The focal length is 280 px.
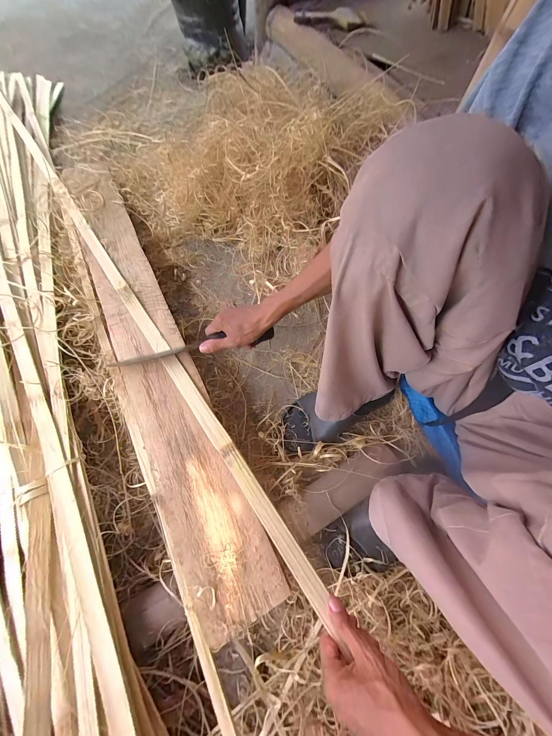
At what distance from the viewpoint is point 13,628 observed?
1.331 feet

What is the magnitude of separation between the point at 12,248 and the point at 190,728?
95.8cm

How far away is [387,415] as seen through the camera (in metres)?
0.58

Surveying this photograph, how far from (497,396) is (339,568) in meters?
0.36

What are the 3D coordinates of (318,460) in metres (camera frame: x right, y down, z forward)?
(0.081, 0.175, 0.532)

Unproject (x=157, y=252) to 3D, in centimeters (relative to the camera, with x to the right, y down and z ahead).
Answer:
(-29.7, -29.0, 70.7)

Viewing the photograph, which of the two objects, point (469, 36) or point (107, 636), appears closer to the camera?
point (107, 636)

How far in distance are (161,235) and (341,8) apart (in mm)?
823

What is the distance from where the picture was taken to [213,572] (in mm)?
390

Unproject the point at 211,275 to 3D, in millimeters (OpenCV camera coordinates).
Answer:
(-164, -235, 714)

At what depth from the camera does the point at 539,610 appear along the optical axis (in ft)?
0.50

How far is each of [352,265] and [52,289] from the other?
667 mm

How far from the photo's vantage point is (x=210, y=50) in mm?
969

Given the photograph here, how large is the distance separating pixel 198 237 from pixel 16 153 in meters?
0.63

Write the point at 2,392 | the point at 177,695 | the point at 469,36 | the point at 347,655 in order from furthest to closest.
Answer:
1. the point at 469,36
2. the point at 2,392
3. the point at 177,695
4. the point at 347,655

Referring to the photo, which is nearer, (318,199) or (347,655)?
(347,655)

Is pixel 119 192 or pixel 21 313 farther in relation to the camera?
pixel 119 192

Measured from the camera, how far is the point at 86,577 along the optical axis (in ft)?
1.33

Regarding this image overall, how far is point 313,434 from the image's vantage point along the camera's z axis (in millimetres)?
537

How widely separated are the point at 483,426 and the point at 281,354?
387 mm

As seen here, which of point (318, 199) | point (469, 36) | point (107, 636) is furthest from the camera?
point (469, 36)

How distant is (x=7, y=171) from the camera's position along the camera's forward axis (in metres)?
0.75

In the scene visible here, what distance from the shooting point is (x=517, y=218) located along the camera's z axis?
143 millimetres
